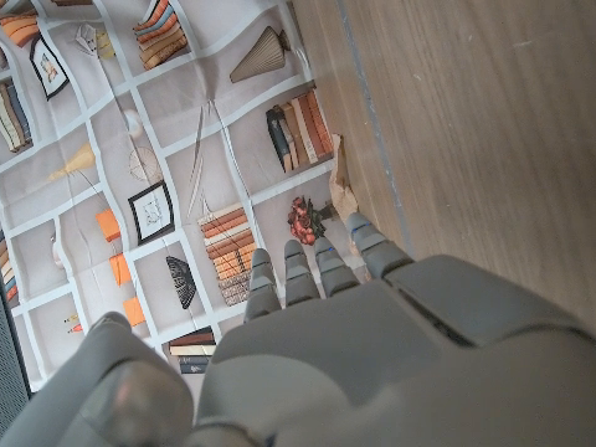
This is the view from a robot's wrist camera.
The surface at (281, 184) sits 57 centimetres from the camera.
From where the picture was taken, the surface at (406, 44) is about 20 centimetres away.
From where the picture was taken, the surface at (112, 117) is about 56 centimetres away.
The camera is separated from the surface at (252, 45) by 57 centimetres.
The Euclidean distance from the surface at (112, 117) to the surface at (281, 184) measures 40 centimetres.
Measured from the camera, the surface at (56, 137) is 59 centimetres away.
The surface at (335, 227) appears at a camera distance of 57 centimetres.
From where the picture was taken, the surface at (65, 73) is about 57 centimetres away.
